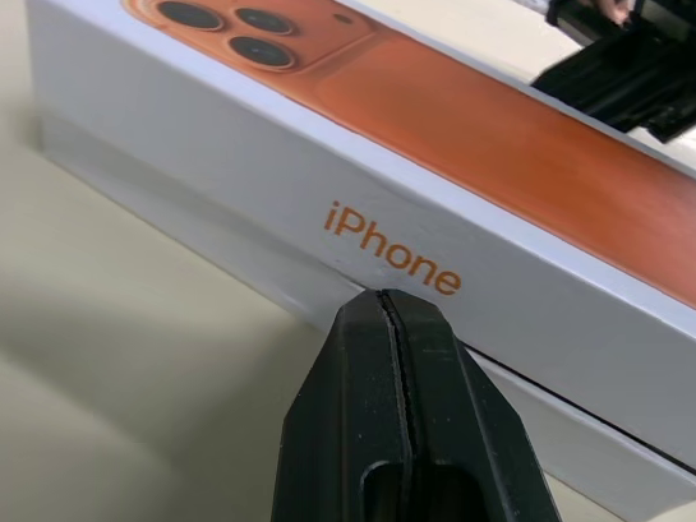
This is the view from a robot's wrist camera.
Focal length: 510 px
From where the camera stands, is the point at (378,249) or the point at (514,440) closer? The point at (514,440) is nearer the lens.
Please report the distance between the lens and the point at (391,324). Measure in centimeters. It's 7.5 centimetres away.
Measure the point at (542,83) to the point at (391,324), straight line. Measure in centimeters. Around 15.6 centimetres.
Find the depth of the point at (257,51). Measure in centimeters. That's 11.0 centimetres.
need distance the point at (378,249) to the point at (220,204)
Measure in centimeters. roughly 4.1 centimetres
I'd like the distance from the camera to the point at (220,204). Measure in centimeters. 11.4 centimetres, roughly.
